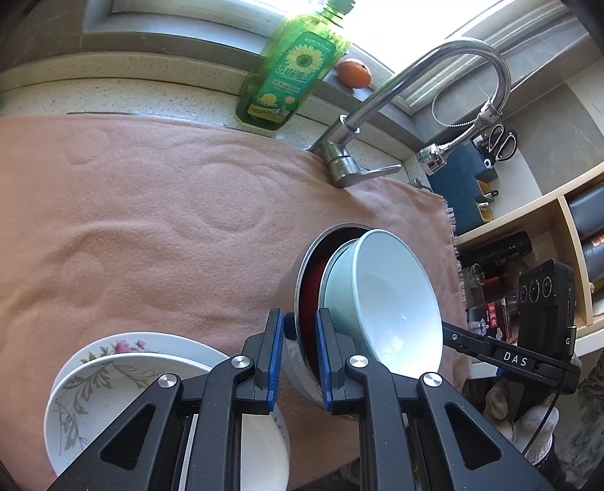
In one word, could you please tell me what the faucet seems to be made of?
Metal
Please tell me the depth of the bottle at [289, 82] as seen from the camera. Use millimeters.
about 274 mm
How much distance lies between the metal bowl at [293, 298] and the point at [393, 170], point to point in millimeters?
about 276 mm
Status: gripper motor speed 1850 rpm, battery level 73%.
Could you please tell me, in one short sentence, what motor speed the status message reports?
The reported gripper motor speed is 1850 rpm.
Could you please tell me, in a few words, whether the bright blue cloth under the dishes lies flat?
The cloth is pinkish-brown, not blue.
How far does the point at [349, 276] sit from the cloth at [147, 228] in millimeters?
about 174 mm
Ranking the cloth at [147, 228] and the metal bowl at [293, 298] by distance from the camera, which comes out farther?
the cloth
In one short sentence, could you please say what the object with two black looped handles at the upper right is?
It is a pair of scissors.
